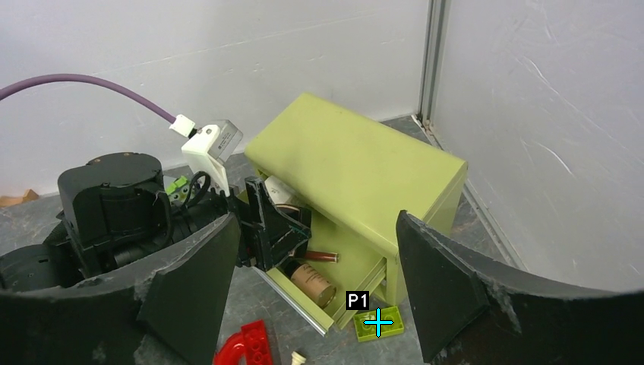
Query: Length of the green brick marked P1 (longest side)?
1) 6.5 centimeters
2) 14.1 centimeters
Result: 1
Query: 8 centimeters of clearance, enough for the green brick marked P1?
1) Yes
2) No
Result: 1
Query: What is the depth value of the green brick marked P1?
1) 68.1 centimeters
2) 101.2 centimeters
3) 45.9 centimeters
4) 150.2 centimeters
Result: 3
